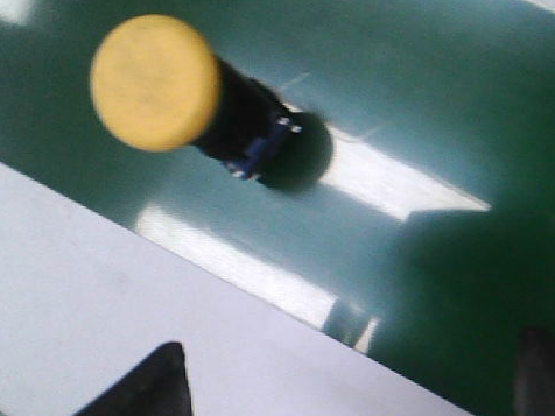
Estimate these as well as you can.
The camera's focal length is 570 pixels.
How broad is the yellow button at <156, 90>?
Around 3.5 cm.
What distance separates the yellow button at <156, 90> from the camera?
Around 14.7 cm.
